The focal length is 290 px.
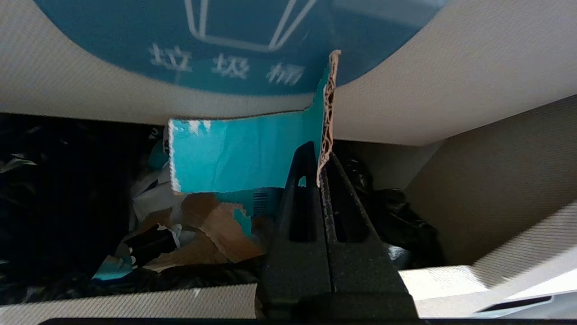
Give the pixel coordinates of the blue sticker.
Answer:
[235,35]

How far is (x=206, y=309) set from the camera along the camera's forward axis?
0.128 metres
